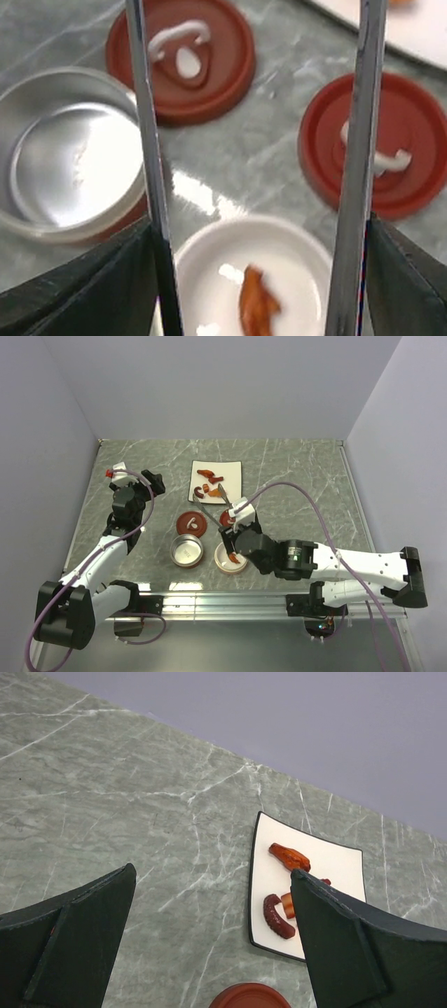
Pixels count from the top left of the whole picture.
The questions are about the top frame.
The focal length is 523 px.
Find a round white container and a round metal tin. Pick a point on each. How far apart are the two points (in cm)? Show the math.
Round white container: pixel (303, 268), depth ≈ 35.3 cm
Round metal tin: pixel (57, 149), depth ≈ 37.6 cm
Offset in the image plane ≈ 19.4 cm
Depth offset = 37.6 - 35.3 = 2.3 cm
Distance = sqrt(offset in the image plane^2 + depth offset^2) = sqrt(19.4^2 + 2.3^2) = 19.5 cm
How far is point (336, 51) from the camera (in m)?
0.425
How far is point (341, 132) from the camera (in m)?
0.384
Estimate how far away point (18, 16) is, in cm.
42.0
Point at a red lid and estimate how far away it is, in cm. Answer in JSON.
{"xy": [415, 169], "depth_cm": 38.3}
